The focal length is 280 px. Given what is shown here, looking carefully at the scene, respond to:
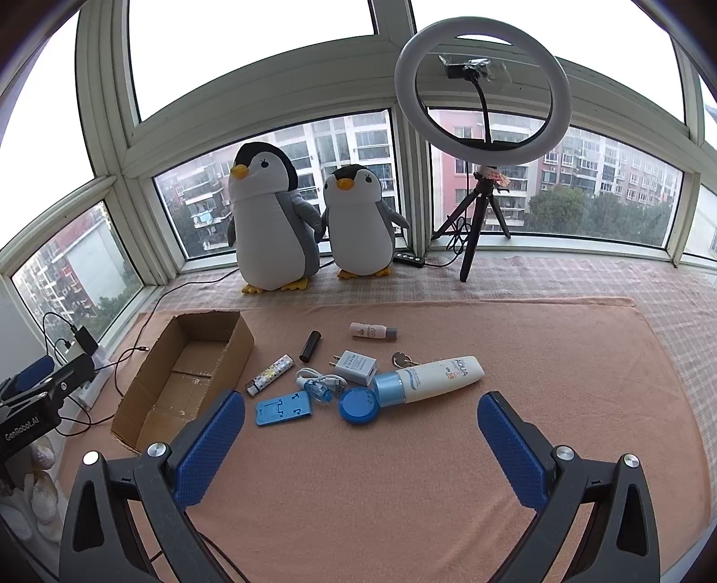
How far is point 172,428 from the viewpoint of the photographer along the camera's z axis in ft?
1.055

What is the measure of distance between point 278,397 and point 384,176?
0.465 metres

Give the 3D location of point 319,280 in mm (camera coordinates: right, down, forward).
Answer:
(-83, -62, 564)

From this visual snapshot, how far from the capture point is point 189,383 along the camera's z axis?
388 mm

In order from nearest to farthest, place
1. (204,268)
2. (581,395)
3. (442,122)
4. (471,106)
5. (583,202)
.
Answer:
(581,395) → (471,106) → (442,122) → (583,202) → (204,268)

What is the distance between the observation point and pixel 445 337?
0.400 meters

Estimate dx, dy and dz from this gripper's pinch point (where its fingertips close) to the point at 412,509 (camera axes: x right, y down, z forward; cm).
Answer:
(5.4, 16.7, 10.0)

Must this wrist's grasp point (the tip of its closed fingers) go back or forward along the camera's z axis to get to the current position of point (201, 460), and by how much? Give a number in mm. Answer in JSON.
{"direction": "back", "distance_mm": 60}

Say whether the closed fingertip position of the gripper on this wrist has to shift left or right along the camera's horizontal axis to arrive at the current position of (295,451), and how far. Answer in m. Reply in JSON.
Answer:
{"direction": "left", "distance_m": 0.078}

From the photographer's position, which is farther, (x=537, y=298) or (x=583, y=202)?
(x=583, y=202)

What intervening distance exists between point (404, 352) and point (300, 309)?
0.695 feet

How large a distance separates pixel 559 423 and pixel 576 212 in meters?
0.547

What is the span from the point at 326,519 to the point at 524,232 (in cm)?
69.2

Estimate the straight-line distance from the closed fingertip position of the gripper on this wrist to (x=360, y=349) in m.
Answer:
0.278

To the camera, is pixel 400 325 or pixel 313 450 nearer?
pixel 313 450

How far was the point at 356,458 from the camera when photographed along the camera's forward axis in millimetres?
284

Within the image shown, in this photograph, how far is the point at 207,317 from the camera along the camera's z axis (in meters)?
0.429

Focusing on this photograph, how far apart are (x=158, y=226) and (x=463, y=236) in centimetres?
77.9

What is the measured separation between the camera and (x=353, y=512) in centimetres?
23.5

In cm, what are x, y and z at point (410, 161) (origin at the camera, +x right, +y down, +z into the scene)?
(9.3, -27.0, 44.4)

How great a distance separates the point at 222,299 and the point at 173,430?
32.3 cm

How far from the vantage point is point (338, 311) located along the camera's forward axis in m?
0.477

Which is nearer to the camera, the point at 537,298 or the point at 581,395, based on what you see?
the point at 581,395

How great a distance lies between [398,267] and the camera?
1.843 feet

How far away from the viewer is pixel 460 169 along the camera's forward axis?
1.630ft

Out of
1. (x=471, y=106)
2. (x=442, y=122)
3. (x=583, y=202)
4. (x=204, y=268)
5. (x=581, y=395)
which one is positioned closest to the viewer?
(x=581, y=395)

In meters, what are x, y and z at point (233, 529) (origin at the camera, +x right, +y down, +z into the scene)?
(-0.144, 0.250, 0.218)
